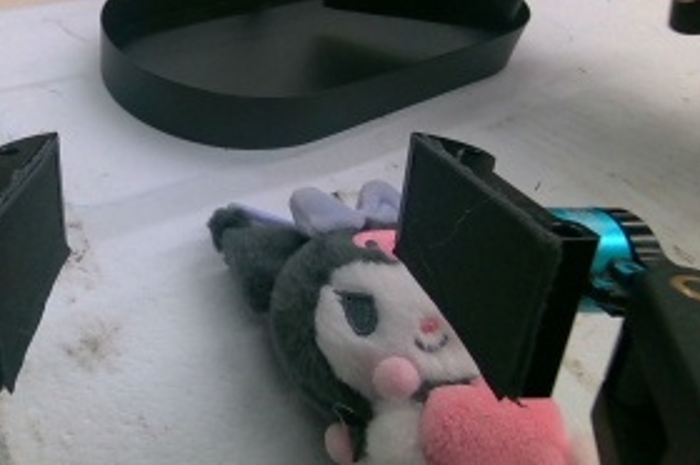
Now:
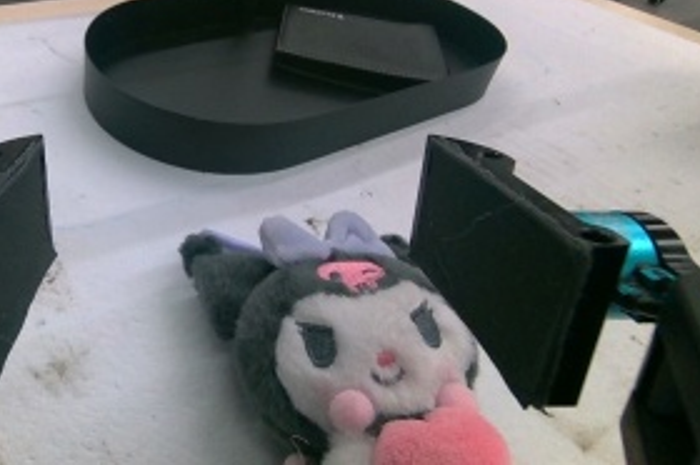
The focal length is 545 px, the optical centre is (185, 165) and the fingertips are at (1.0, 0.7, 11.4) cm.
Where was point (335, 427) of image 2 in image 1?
[379, 395]
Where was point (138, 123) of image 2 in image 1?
[159, 101]
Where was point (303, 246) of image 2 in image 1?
[337, 215]
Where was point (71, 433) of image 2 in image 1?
[107, 408]
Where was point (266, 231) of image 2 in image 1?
[297, 202]
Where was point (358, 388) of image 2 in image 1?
[402, 355]
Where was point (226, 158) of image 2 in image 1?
[249, 134]
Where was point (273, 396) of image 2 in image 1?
[313, 365]
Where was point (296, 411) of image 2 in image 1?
[338, 380]
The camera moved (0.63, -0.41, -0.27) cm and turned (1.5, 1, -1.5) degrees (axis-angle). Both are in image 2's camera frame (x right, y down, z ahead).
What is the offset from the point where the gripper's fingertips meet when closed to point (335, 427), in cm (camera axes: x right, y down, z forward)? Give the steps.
Same point in image 1: (379, 395)
Lens distortion: small
Without the rotation = (379, 395) rotated by (-1.5, -1, 1.5) degrees = (364, 415)
Parallax in x = 364 - 335 = 29 px
Pixels from centre = 364 - 185 = 179 px
Depth = (focal length * move right - pixels from centre * move ahead) / parallax = (545 * 0.63 - 179 * (-0.27)) / 29 = (343.35 - (-48.33)) / 29 = 391.68 / 29 = 13.5 cm
Right of the camera = (x - centre x) * depth / focal length = (335 - 185) * 13.5 / 545 = 3.7 cm
Down from the camera = (y - centre y) * depth / focal length = (427 - 165) * 13.5 / 545 = 6.5 cm
From the fingertips = (right, down, depth) - fingertips = (3.7, 6.5, 13.5) - (1.0, 0.7, 11.4) = (2.7, 5.8, 2.1) cm
Between the fingers? no
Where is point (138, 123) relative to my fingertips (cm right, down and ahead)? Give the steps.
Same point in image 1: (159, 101)
Lens distortion: small
Without the rotation = (159, 101) rotated by (-1.5, -1, 1.5) degrees = (151, 115)
Parallax in x = 151 - 138 = 13 px
Pixels from centre = 151 - 185 = -34 px
Depth = (focal length * move right - pixels from centre * move ahead) / parallax = (545 * 0.63 - (-34) * (-0.27)) / 13 = (343.35 - 9.18) / 13 = 334.17 / 13 = 25.7 cm
Right of the camera = (x - centre x) * depth / focal length = (138 - 185) * 25.7 / 545 = -2.2 cm
Down from the camera = (y - centre y) * depth / focal length = (123 - 165) * 25.7 / 545 = -2.0 cm
From the fingertips = (right, down, depth) - fingertips = (-2.2, -2.0, 25.7) - (1.0, 0.7, 11.4) = (-3.2, -2.7, 14.3) cm
Between the fingers? no
